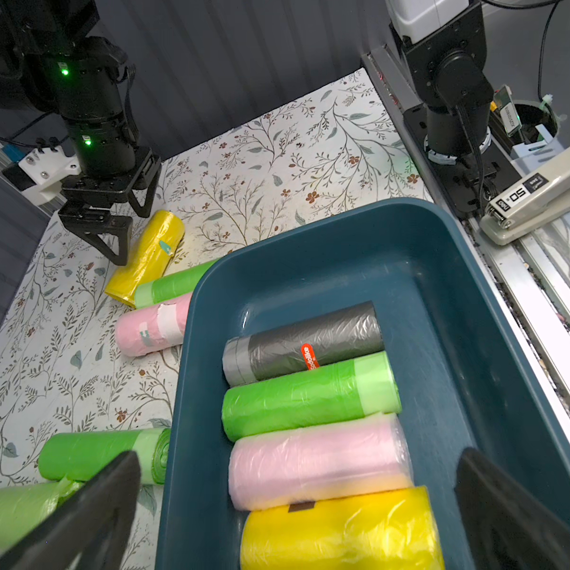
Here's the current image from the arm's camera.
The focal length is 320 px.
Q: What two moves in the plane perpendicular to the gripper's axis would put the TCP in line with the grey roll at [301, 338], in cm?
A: 1 right, then 8 down
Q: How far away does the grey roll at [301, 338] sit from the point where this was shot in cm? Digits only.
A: 28
